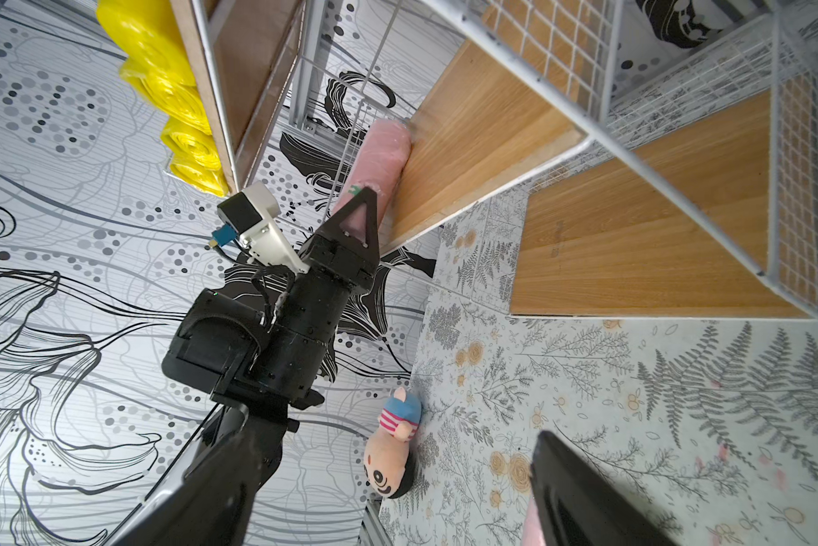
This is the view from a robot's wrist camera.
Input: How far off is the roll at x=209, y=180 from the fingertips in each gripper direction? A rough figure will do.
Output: 18 cm left / 3 cm up / 24 cm forward
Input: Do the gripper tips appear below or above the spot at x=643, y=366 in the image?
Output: below
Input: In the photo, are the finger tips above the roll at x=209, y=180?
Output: no
